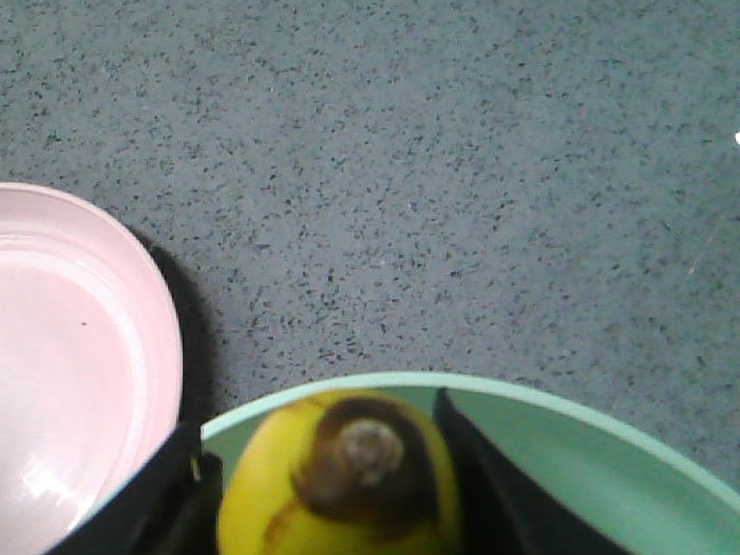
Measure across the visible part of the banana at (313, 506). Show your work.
Actual size ~ 3.2 cm
Edges: (220, 506), (459, 506)
Apparent size = 459 - 220 = 239 px
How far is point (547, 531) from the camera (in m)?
0.077
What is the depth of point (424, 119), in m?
0.314
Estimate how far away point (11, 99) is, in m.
0.350
